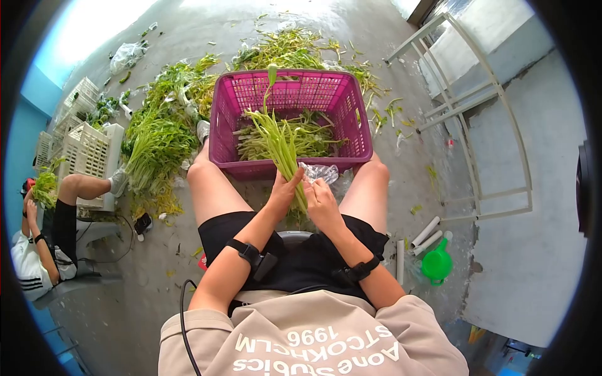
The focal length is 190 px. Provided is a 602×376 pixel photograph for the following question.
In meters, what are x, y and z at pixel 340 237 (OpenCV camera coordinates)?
(0.088, 0.101, 0.388)

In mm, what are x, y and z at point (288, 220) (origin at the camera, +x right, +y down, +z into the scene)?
(-52, 160, 971)

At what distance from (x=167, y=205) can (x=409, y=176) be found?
4.935 feet

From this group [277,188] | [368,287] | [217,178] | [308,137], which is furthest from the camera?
[308,137]

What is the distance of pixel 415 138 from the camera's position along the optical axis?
1.17m

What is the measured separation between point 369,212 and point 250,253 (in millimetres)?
336

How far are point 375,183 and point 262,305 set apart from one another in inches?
18.41

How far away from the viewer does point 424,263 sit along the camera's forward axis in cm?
94.1

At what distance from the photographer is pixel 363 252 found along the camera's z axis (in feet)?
1.26

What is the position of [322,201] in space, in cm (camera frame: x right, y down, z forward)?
(5.1, 2.6, 41.0)

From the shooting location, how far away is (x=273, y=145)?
49.1 centimetres

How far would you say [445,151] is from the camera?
119.1 centimetres

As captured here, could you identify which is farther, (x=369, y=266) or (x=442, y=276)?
(x=442, y=276)

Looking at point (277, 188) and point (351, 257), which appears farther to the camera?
point (277, 188)

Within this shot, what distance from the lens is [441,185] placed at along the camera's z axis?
44.80 inches

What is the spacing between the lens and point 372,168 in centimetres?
62.2

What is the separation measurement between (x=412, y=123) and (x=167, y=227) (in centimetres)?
178.8

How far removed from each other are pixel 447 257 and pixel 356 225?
3.120 feet

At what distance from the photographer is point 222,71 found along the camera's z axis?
1.07 m

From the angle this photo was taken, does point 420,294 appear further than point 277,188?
Yes

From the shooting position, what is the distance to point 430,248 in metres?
1.02

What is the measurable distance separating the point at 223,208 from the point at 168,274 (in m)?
0.84

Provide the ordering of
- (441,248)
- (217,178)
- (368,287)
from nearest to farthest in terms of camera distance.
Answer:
(368,287), (217,178), (441,248)
